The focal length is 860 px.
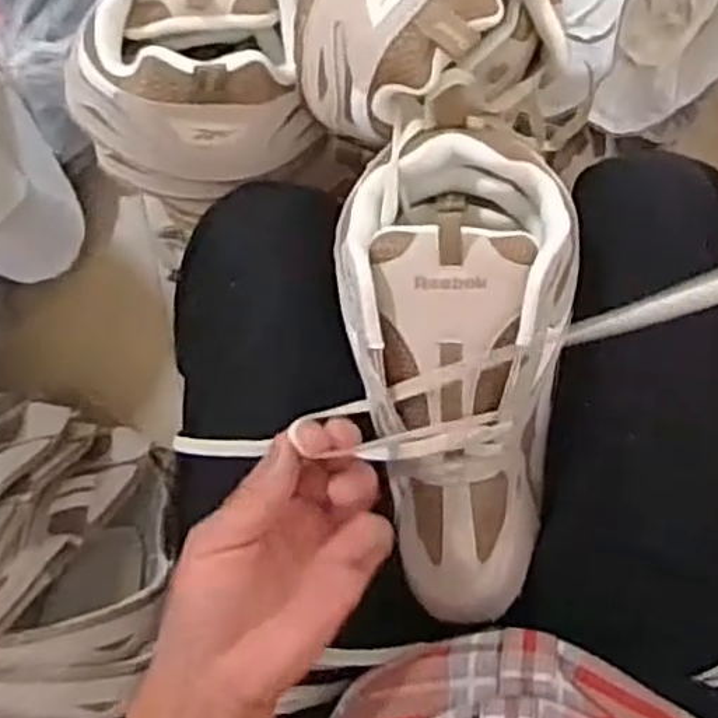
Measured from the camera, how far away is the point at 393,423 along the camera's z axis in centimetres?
44.5

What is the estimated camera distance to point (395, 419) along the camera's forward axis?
44.5 centimetres

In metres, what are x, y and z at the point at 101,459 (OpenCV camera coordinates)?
(-0.225, 0.087, 0.826)

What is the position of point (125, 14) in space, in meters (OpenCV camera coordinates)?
(-0.125, -0.191, 0.483)

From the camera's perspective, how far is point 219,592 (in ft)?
1.236

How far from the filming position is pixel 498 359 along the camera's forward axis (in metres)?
0.427

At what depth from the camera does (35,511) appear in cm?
73.9

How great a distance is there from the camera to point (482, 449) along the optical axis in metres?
0.446

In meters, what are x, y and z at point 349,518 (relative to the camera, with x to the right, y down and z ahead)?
(-0.002, 0.072, 0.407)

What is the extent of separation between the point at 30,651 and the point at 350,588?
0.413m

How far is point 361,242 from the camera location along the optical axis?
1.396ft

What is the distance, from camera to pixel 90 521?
0.758m

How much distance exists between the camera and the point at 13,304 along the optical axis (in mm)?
929
